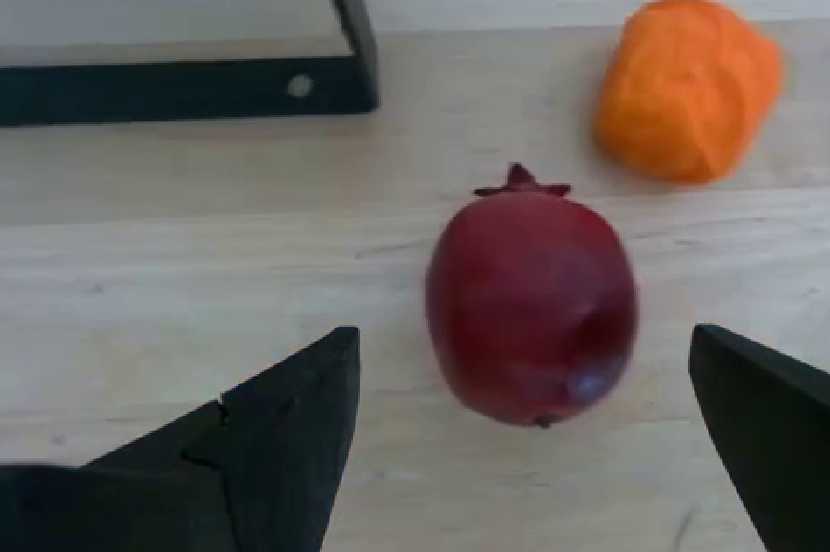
<question>Were the rough-skinned round orange fruit @ (694, 75) swapped with the dark red pomegranate-like fruit @ (530, 276), would the rough-skinned round orange fruit @ (694, 75) move toward the left side of the frame?
Options: yes | no</question>
<answer>yes</answer>
<question>Suppose someone exchanges the positions of the dark red pomegranate-like fruit @ (530, 276) and the rough-skinned round orange fruit @ (694, 75); where would the rough-skinned round orange fruit @ (694, 75) sit relative to the dark red pomegranate-like fruit @ (530, 276) in the photo, right or left?
Options: right | left</question>
<answer>left</answer>
